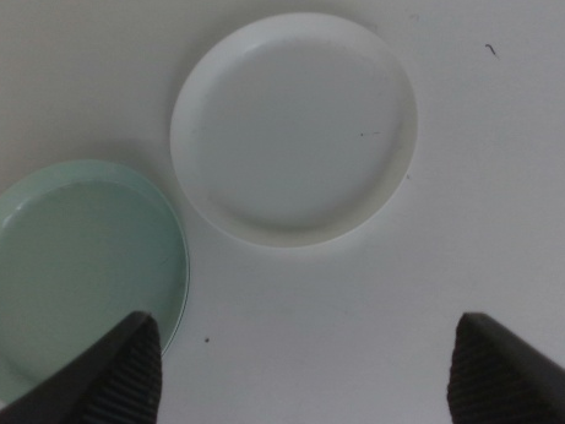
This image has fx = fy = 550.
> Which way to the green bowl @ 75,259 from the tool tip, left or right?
left
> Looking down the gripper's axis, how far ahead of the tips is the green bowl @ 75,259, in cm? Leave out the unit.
29.8
